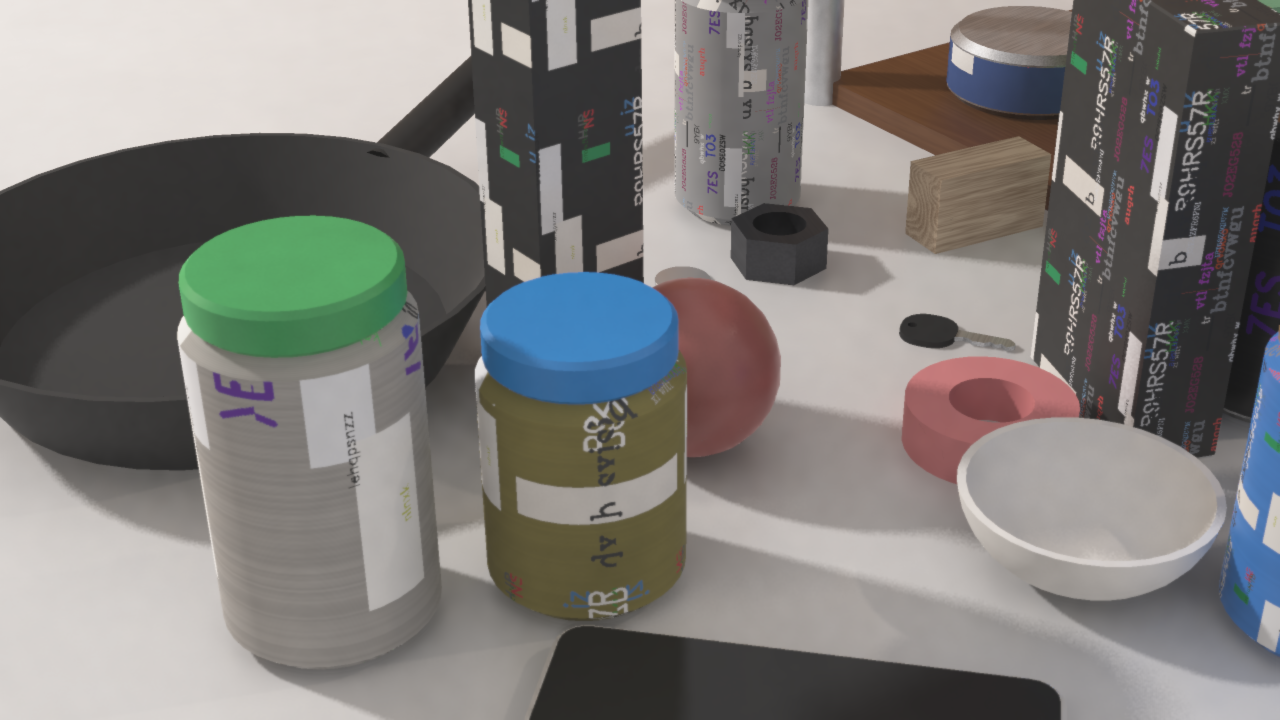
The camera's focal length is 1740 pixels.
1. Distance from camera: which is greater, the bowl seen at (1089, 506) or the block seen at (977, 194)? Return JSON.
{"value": "block"}
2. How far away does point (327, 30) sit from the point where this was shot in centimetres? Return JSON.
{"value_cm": 107.0}
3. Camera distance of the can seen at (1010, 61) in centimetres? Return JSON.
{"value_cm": 88.9}
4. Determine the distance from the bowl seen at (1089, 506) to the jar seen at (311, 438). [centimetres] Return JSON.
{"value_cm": 28.0}
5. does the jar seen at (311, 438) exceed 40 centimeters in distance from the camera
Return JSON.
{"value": true}
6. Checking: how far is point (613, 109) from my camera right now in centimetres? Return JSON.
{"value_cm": 62.1}
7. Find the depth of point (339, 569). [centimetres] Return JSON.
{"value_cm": 53.0}
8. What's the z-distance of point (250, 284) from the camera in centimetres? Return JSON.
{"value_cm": 50.2}
